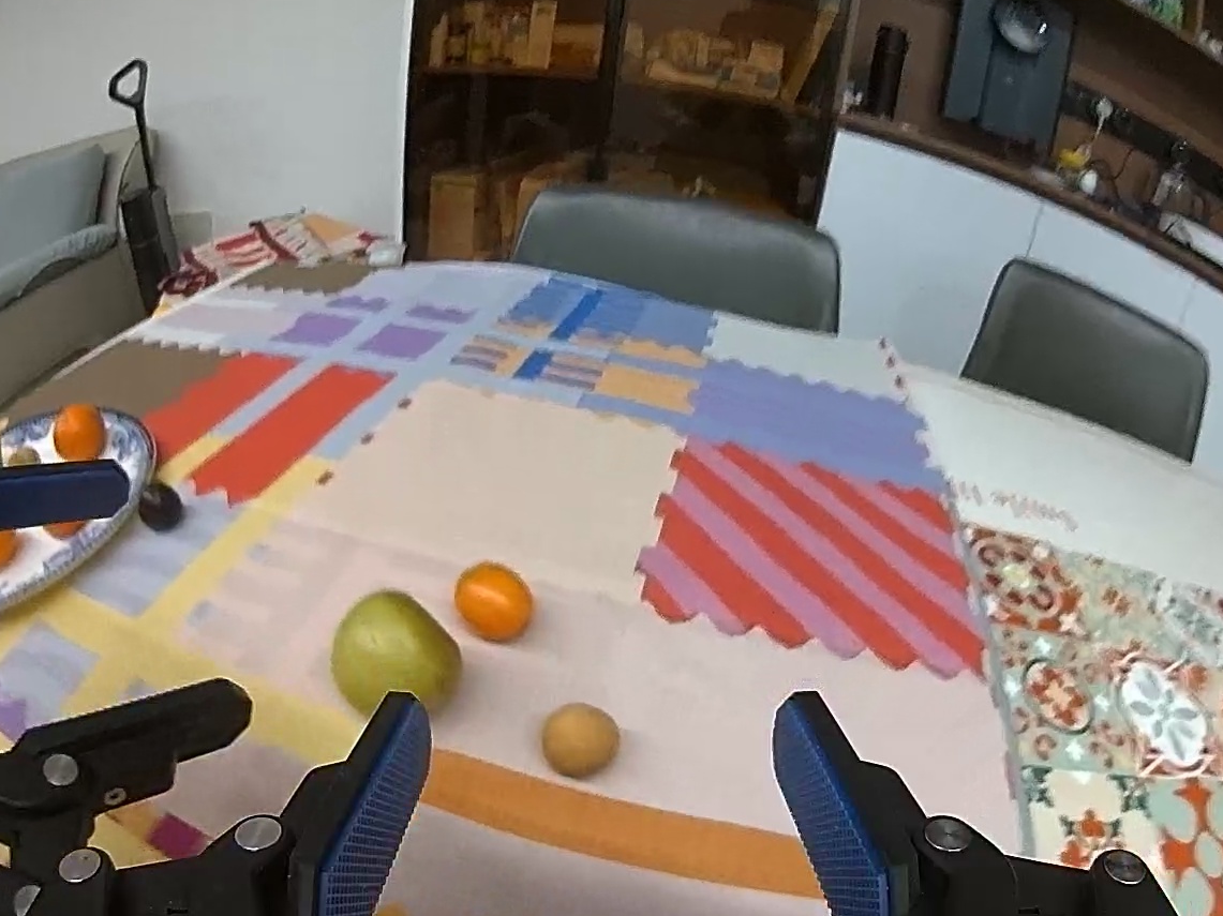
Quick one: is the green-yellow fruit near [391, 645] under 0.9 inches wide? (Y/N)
N

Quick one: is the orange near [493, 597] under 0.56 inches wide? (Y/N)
N

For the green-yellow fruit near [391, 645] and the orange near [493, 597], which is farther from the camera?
orange

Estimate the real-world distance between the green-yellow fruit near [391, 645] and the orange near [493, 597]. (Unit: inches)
2.3

